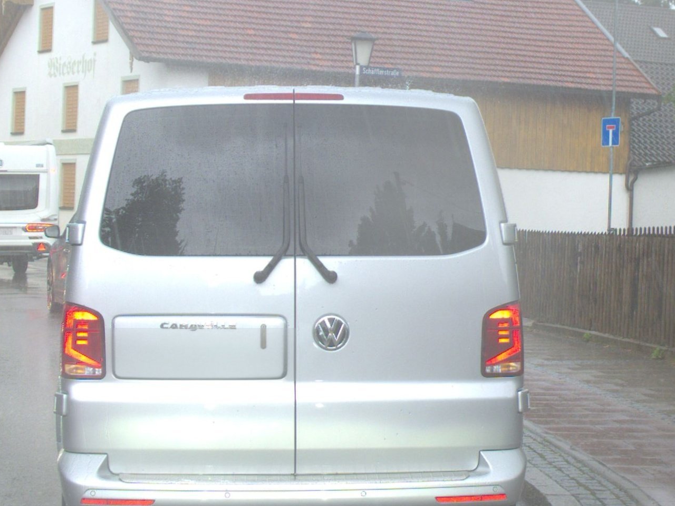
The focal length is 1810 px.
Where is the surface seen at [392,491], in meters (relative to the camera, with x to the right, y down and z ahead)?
(0.20, 0.87, 6.64)

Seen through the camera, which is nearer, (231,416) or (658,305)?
(231,416)

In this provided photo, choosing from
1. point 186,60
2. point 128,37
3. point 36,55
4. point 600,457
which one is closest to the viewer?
point 600,457

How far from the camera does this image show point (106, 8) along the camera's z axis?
4814 cm

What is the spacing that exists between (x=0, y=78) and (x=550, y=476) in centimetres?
4974

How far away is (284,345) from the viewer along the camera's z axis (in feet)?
21.9

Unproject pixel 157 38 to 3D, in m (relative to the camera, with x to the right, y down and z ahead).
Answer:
(-4.35, -5.16, 43.75)

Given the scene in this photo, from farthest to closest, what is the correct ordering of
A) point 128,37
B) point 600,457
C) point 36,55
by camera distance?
point 36,55
point 128,37
point 600,457

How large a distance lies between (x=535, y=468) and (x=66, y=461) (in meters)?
1.71

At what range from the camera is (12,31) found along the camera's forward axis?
53.0 metres

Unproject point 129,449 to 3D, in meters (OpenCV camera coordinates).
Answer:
(-0.76, 0.71, 6.59)

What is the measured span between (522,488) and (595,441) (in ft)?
1.04

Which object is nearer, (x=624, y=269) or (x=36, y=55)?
(x=624, y=269)

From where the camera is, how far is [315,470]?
261 inches

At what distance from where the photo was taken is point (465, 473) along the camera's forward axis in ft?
21.9

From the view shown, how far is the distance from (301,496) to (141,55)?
4019 centimetres

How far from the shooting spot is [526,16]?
50799 millimetres

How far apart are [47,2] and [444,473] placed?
46.5 metres

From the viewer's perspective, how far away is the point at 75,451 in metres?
6.46

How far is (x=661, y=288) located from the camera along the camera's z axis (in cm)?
1677

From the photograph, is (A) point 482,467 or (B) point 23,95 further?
(B) point 23,95

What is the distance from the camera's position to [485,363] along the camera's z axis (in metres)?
6.71

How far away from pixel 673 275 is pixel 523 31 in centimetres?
3392
